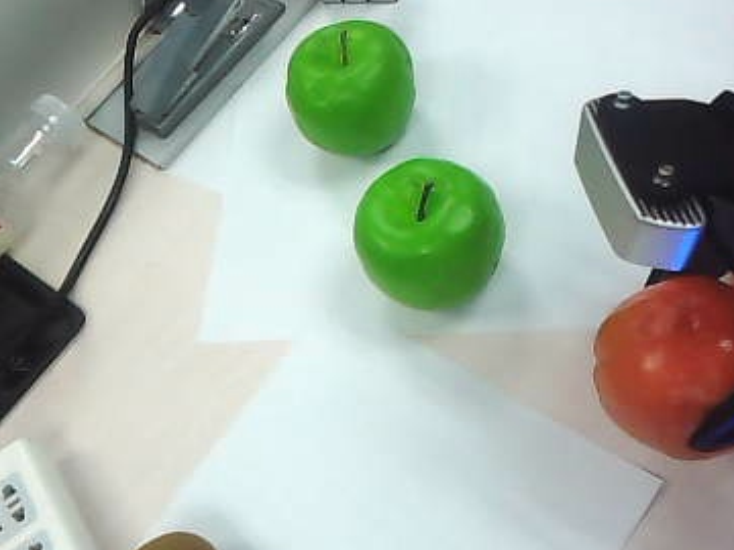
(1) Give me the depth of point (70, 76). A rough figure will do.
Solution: around 0.68 metres
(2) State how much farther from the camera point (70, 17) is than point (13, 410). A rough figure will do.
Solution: around 0.09 metres
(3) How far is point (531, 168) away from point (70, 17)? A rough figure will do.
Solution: around 0.34 metres
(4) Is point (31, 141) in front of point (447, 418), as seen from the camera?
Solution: nope
